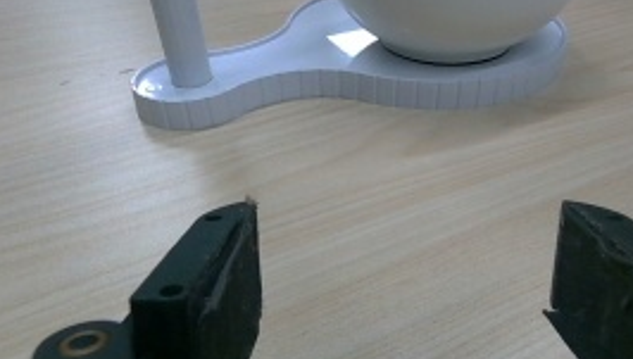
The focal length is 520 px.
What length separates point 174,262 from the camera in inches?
3.04

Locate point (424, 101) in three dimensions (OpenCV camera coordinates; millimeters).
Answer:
(53, -38, 250)

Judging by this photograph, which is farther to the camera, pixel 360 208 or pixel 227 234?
pixel 360 208

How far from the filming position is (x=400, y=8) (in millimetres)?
231

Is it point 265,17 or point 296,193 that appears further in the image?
point 265,17

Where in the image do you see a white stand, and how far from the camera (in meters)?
(339, 63), 0.264 meters

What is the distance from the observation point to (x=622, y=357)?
74mm

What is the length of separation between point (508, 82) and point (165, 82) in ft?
0.55

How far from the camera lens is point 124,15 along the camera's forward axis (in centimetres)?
38.4

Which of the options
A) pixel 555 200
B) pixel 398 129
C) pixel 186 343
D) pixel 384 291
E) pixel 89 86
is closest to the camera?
pixel 186 343

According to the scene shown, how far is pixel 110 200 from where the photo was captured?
0.651ft

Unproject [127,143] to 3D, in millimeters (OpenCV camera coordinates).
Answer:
(-82, -15, 234)

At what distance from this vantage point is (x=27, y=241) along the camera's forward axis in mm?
181

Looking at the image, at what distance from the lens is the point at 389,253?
0.17 meters

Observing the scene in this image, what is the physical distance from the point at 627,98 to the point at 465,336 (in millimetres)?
186

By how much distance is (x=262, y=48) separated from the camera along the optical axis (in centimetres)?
28.3

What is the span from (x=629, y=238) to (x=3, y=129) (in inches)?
10.13

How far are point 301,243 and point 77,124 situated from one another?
0.14 m
